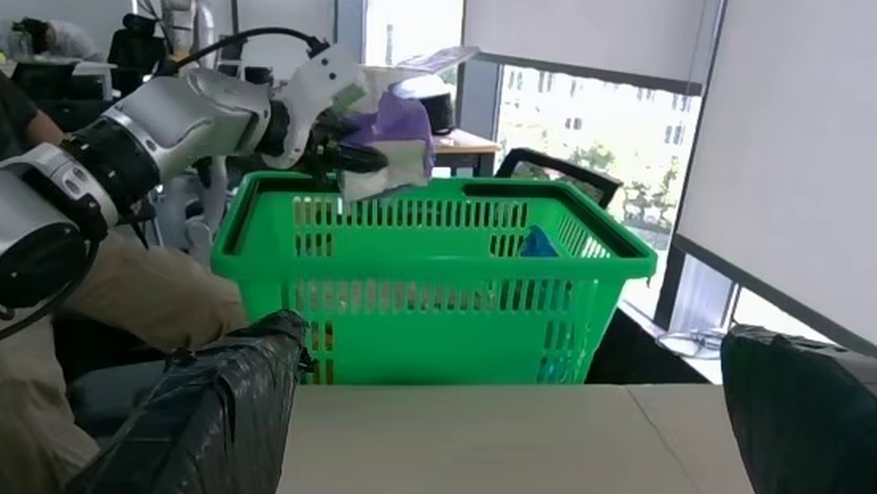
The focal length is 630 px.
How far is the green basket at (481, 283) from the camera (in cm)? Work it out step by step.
Real size ≈ 35.7 cm
Opposite edges: (224, 275), (622, 288)
Size in the image = √((622 − 224)² + (288 − 275)²) = 398 px
Distance = focal length × real size ÷ size in the image = 630 × 35.7 ÷ 398 = 56.5 cm
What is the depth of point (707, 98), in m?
1.222
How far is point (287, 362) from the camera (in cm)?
9.3
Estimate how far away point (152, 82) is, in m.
0.413
